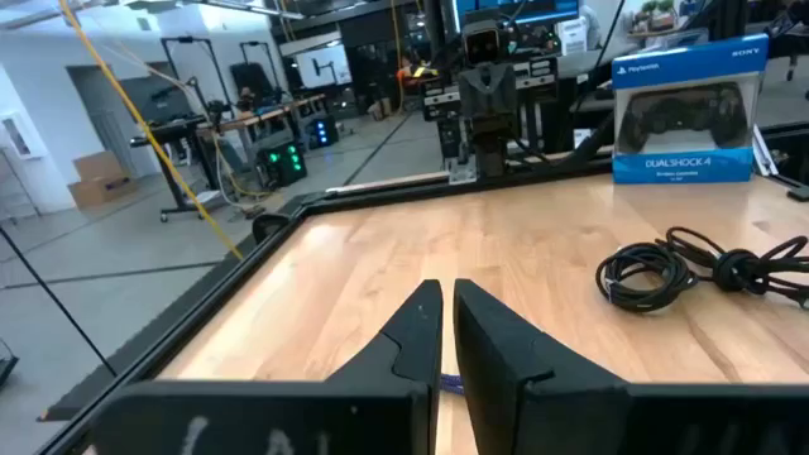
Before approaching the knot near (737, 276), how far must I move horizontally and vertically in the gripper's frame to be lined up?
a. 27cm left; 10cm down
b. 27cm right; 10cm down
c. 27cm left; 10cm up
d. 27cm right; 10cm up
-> b.
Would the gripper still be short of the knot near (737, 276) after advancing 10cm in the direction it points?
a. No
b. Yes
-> b.
